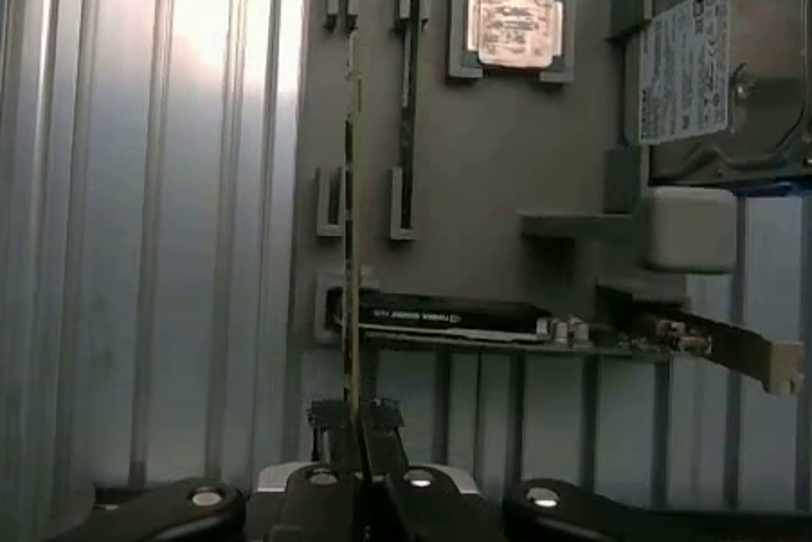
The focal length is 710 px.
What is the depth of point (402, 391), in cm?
37.5
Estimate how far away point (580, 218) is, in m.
0.298
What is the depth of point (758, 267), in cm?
38.4
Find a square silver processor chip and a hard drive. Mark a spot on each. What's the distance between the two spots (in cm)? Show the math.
Square silver processor chip: pixel (521, 15), depth ≈ 36.5 cm
Hard drive: pixel (753, 62), depth ≈ 26.5 cm
Gap in the image plane ≈ 7.2 cm
Depth gap = 36.5 - 26.5 = 10.0 cm
Total distance = √(gap in the image plane² + depth gap²) = √(7.2² + 10.0²) = 12.3 cm
